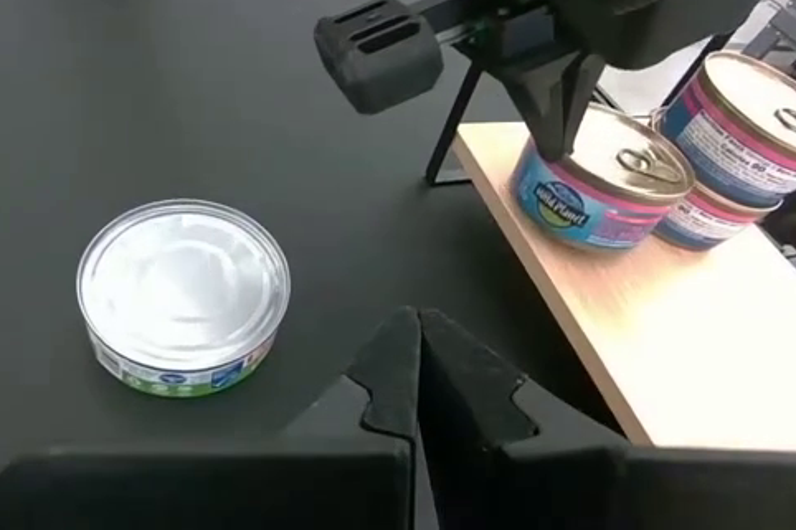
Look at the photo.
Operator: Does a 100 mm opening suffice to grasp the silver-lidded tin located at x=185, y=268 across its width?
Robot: yes
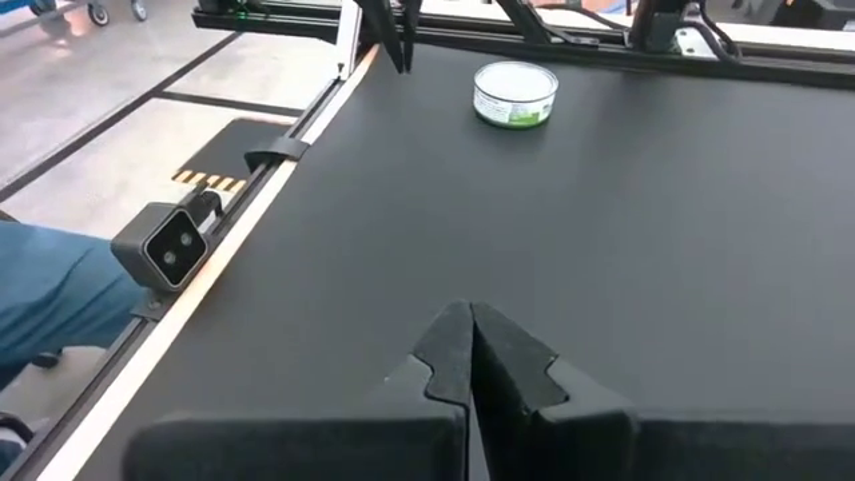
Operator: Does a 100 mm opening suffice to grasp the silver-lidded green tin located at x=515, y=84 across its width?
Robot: yes
